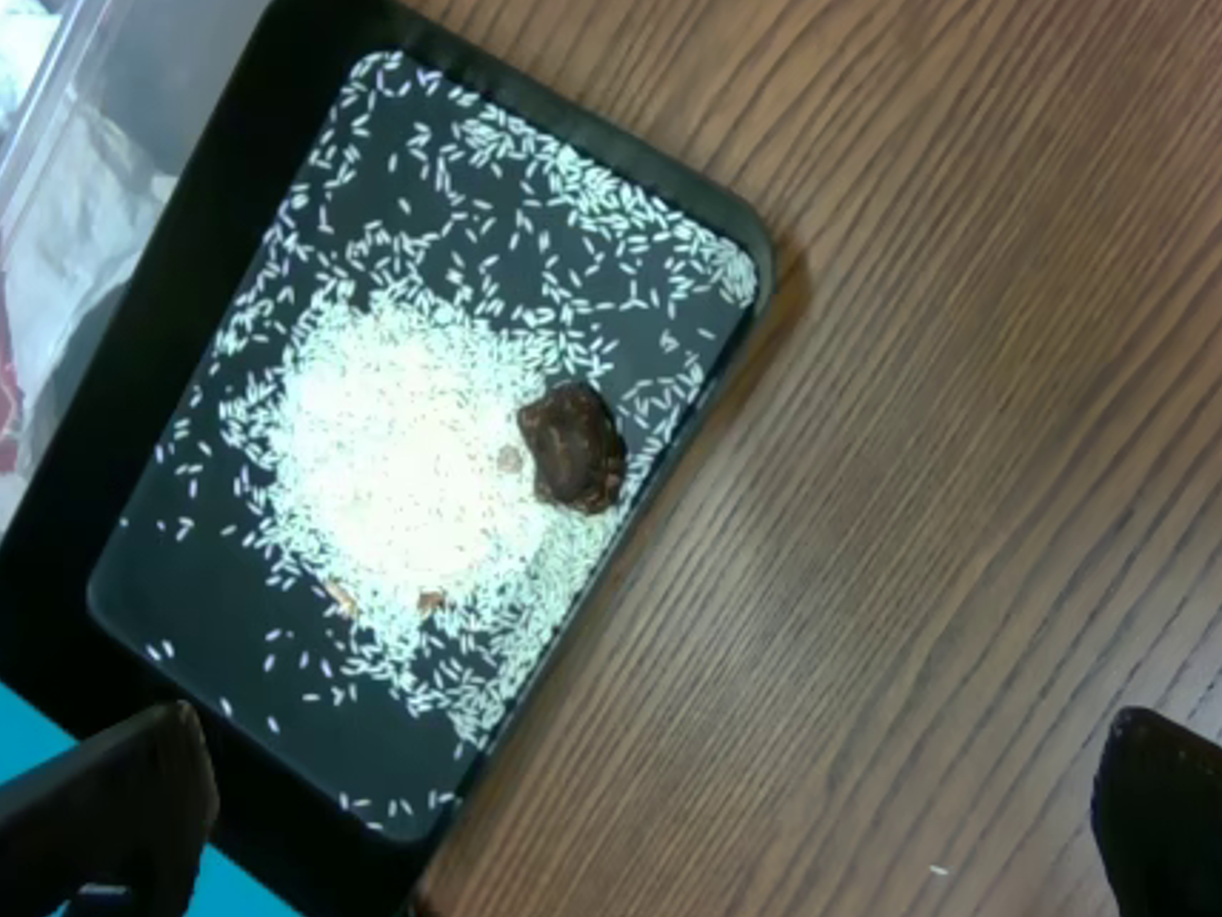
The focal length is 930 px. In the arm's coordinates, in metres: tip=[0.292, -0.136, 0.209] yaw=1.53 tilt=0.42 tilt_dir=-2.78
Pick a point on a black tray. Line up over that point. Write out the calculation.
Black tray: at (121, 581)
Where the gripper would land: (764, 490)
Gap right in the picture ≈ -0.247 m
Gap up in the picture ≈ -0.043 m
Picture right, in the arm's axes = (cos(yaw), sin(yaw)) = (cos(1.53), sin(1.53)) = (0.041, 0.999)
Picture up, in the arm's axes = (-sin(yaw), cos(yaw)) = (-0.999, 0.041)
Move = gap right · picture right + gap up · picture up = -0.247 · (0.041, 0.999) + (-0.043) · (-0.999, 0.041) = (0.033, -0.249) m
Target = tip + move = (0.292, -0.136) + (0.033, -0.249) = (0.325, -0.385) m
Length of the move = √(0.033² + (-0.249)²) = 0.251 m
Lined up to begin with (within 0.02 m)? 0.251 ≥ 0.02, so no
